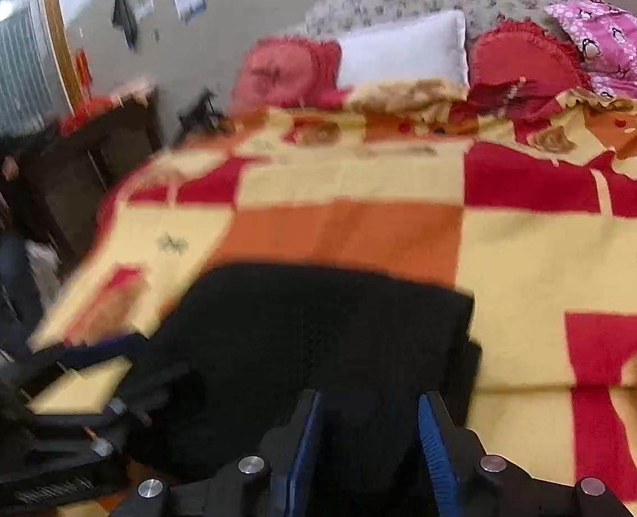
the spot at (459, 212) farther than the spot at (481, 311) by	2.5 inches.
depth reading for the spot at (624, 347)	5.7 inches.
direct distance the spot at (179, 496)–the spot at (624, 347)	9.4 inches.
